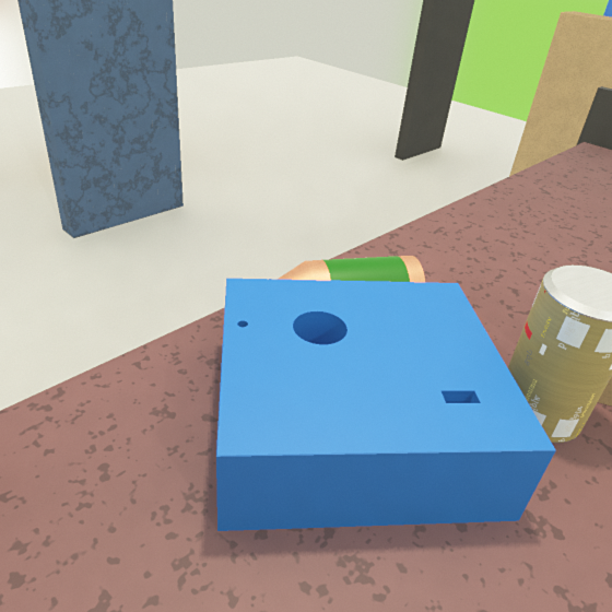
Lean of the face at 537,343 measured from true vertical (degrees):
0
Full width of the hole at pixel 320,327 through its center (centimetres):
4.0
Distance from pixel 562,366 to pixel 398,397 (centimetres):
12.2
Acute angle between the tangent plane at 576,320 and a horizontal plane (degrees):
90
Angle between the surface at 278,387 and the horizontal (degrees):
0
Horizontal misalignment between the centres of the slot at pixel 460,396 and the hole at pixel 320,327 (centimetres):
10.8
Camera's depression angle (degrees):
35
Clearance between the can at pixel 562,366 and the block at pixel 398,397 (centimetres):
2.3
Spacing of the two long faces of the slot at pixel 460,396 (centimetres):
1.1
